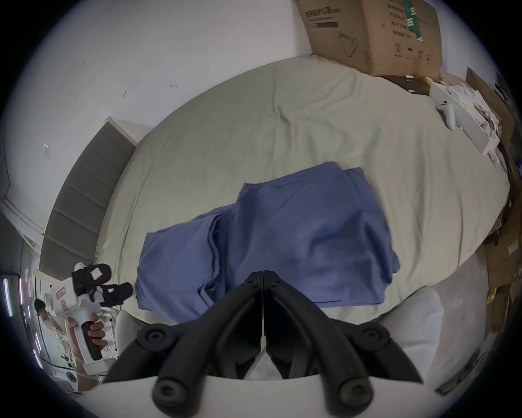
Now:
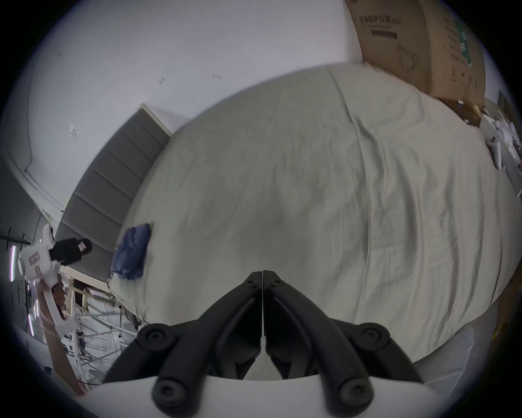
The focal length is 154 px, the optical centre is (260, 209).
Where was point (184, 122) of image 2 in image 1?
[148, 131]
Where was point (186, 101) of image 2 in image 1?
[148, 110]
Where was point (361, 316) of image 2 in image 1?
hidden
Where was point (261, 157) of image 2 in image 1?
[199, 154]
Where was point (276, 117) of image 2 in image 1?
[216, 117]
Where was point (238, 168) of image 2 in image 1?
[182, 166]
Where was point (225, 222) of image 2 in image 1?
[171, 210]
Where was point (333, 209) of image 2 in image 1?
[244, 185]
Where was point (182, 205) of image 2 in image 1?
[143, 204]
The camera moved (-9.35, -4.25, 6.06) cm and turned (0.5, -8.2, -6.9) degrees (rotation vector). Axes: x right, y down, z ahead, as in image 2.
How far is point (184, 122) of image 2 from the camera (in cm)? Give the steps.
Match in image 1: (148, 131)
Lens distortion: too large to triangulate
Estimated depth: about 97.1 cm
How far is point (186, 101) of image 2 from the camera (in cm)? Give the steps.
Match in image 1: (148, 110)
Lens distortion: too large to triangulate
Estimated depth: about 83.1 cm
